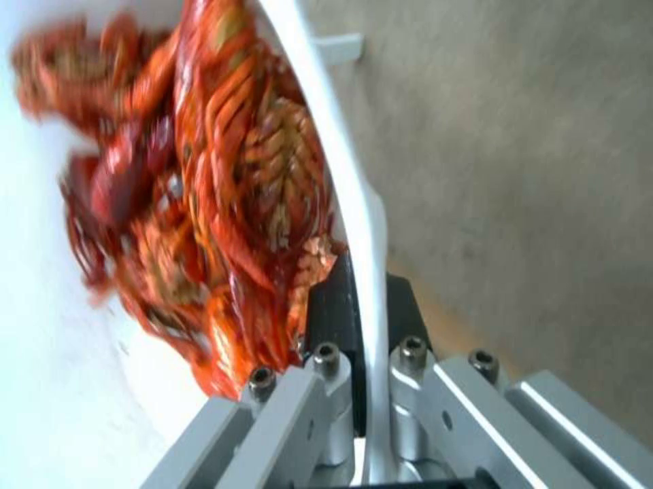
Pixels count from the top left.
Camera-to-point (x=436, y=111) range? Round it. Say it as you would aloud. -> thirty-nine inches
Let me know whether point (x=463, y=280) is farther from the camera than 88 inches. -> no
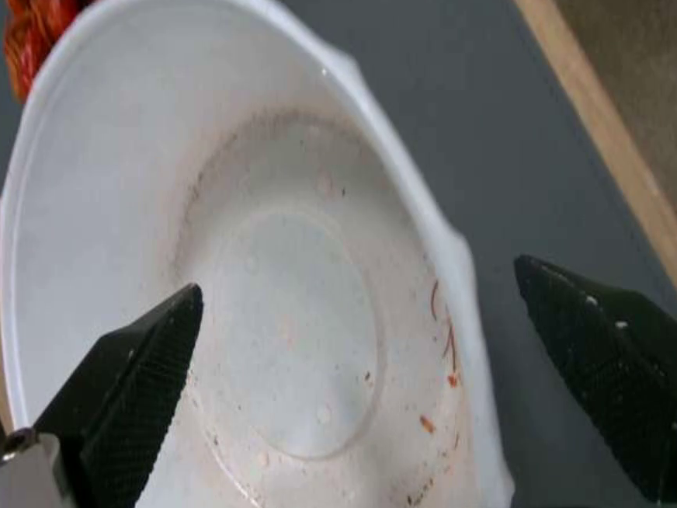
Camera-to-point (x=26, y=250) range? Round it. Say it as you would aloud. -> eight inches
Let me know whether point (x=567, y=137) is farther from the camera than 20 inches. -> no
